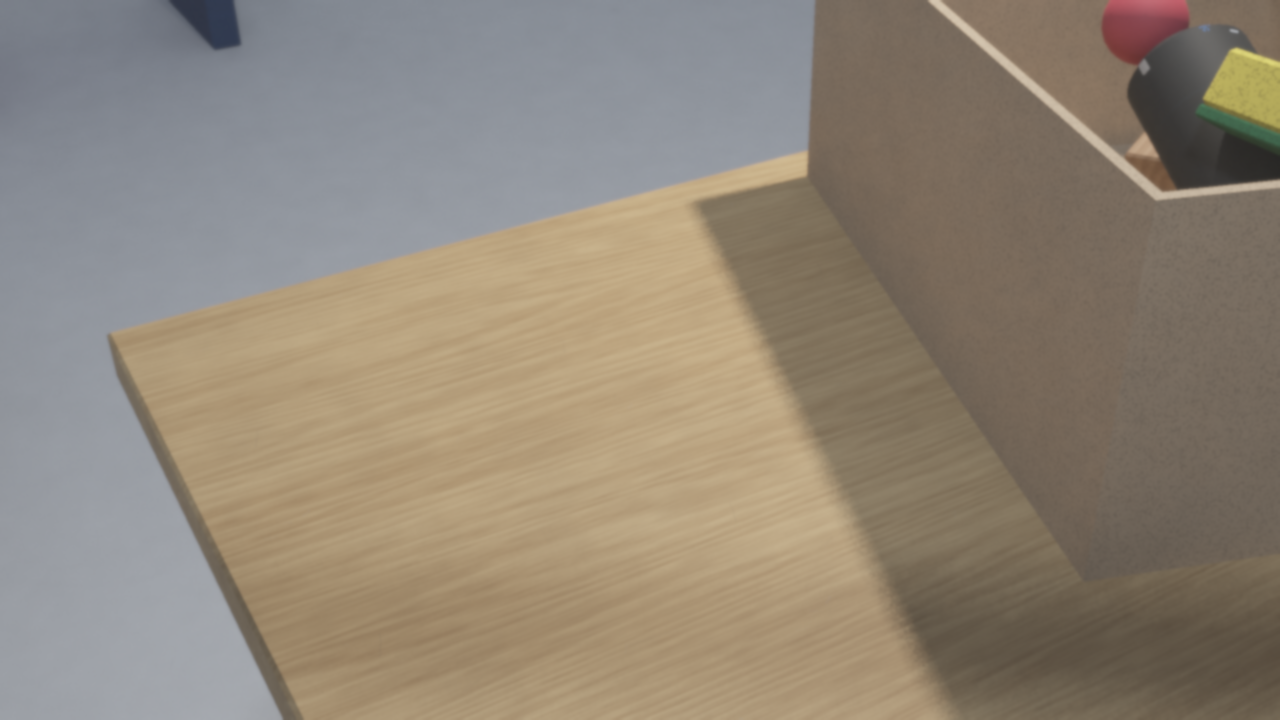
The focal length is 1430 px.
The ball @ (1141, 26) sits 0.717m from the camera.
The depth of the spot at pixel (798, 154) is 0.943m.
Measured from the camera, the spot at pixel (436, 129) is 2.657m away.
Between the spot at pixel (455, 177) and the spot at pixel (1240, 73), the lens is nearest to the spot at pixel (1240, 73).
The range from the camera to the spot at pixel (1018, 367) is 0.619m.
